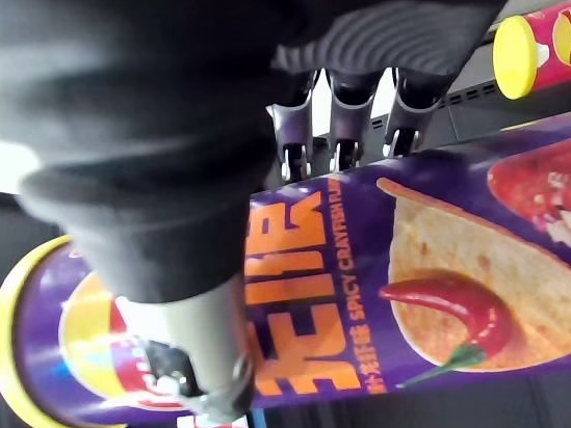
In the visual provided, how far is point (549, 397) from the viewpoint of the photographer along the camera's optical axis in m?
0.361

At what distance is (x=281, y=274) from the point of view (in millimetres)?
91

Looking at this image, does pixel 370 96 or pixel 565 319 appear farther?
pixel 370 96

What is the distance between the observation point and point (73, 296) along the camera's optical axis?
10.3 centimetres

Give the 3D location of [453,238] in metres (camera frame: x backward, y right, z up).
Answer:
(-0.087, 0.047, -0.007)

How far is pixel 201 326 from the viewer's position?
0.065 metres

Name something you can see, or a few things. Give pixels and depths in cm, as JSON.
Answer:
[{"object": "purple chips can", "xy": [434, 269], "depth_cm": 8.6}]

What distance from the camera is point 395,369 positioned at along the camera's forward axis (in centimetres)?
8.9

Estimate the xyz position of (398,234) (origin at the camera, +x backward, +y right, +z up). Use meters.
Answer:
(-0.090, 0.033, -0.006)

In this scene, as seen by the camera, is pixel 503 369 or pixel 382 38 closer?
pixel 382 38

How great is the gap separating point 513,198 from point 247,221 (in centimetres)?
7.5

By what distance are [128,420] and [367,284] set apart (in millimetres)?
103

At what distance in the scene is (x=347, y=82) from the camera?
0.115m

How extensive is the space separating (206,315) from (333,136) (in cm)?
11.0

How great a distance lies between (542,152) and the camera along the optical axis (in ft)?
0.296

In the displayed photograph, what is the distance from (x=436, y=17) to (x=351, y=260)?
0.193 feet

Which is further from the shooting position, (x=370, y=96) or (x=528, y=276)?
(x=370, y=96)

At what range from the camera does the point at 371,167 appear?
0.105 meters
